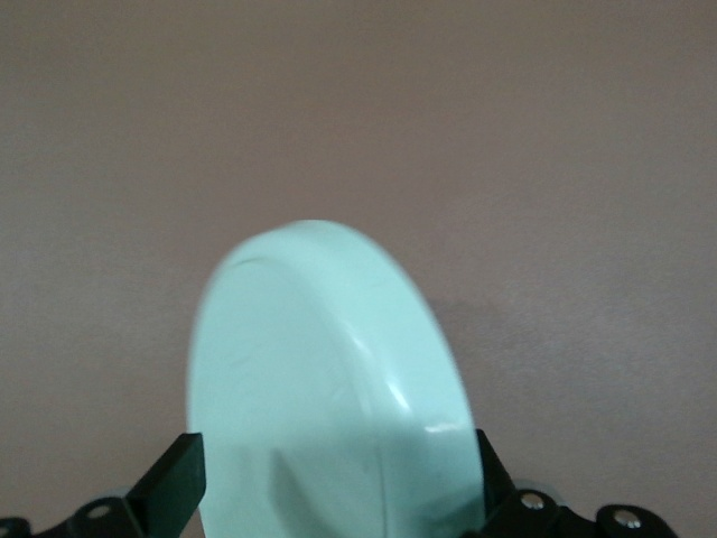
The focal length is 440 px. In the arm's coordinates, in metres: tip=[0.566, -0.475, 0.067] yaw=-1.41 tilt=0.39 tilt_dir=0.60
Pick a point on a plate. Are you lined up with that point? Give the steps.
Plate: pixel (327, 404)
Spot straight below the gripper: (334, 438)
Gap right in the picture: about 0.005 m
Gap up in the picture: about 0.013 m
Picture right, in the arm's axes = (cos(yaw), sin(yaw)) = (cos(-1.41), sin(-1.41)) = (0.160, -0.987)
Picture up, in the arm's axes = (-sin(yaw), cos(yaw)) = (0.987, 0.160)
Move = gap right * picture right + gap up * picture up = 0.005 * (0.160, -0.987) + 0.013 * (0.987, 0.160) = (0.014, -0.003) m
Goal = tip + move = (0.566, -0.475) + (0.014, -0.003) = (0.580, -0.478) m
Length of the move = sqrt(0.014^2 + (-0.003)^2) = 0.014 m
Lined up (within 0.02 m)? 0.014 < 0.02, so yes
